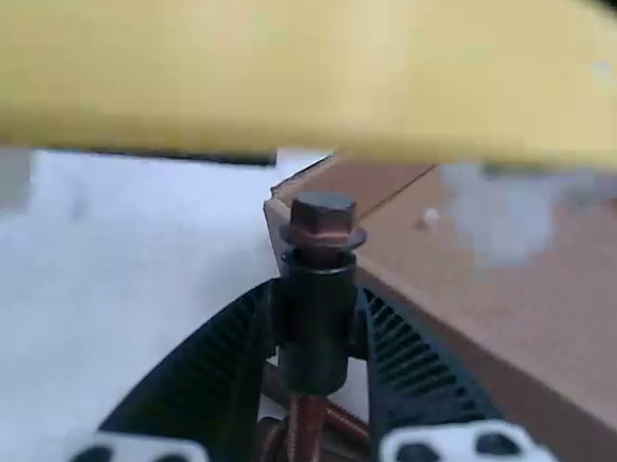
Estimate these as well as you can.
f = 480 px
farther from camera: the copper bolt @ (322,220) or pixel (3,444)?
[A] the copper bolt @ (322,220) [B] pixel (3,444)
[B]
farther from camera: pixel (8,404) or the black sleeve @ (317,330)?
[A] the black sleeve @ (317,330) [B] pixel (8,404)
[B]
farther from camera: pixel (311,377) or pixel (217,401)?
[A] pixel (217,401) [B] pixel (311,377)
[B]
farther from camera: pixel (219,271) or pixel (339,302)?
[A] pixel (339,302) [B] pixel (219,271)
[B]
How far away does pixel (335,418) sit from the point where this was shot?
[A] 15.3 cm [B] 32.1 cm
[A]
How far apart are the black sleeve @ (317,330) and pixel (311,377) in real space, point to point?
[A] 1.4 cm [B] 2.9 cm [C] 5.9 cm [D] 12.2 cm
[A]
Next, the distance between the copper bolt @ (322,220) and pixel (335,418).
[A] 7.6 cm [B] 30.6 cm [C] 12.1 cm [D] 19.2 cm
[A]
